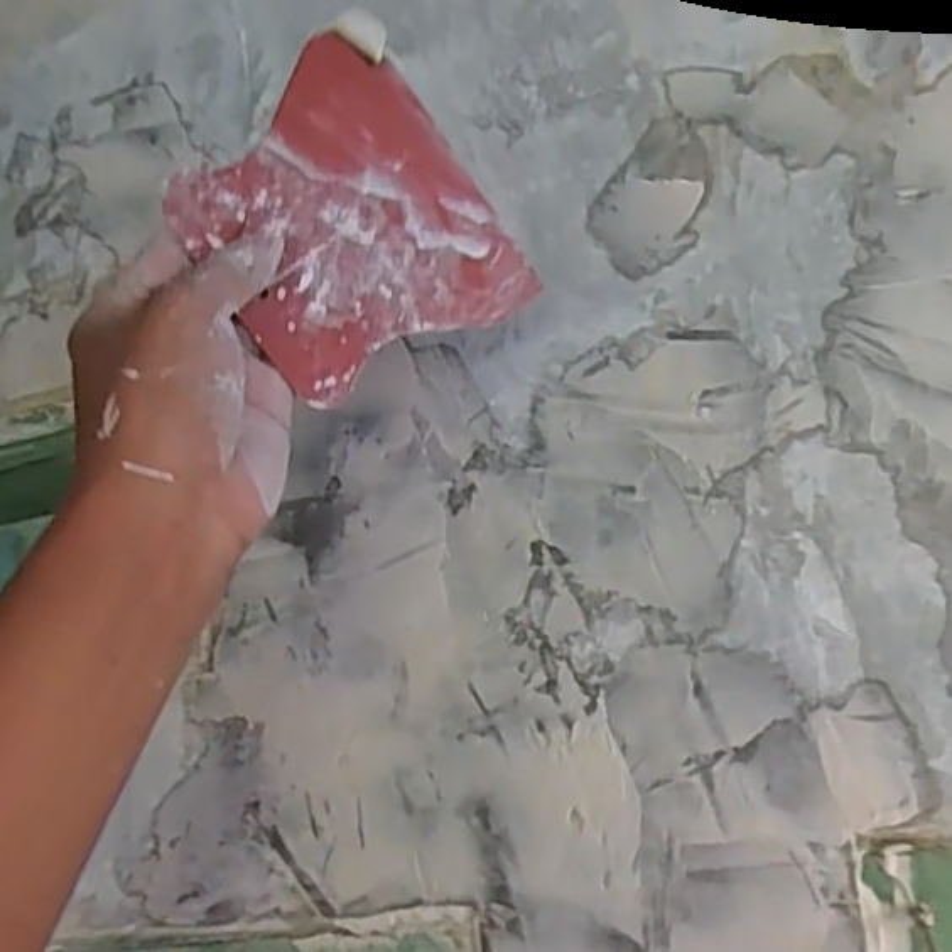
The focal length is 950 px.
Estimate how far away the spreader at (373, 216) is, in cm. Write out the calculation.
Edges: (308, 41), (505, 318)
Actual size ≈ 12.6 cm
Apparent size = √((505 - 308)² + (318 - 41)²) = 340 px
Depth = focal length × actual size / apparent size = 950 × 12.6 / 340 = 35.2 cm
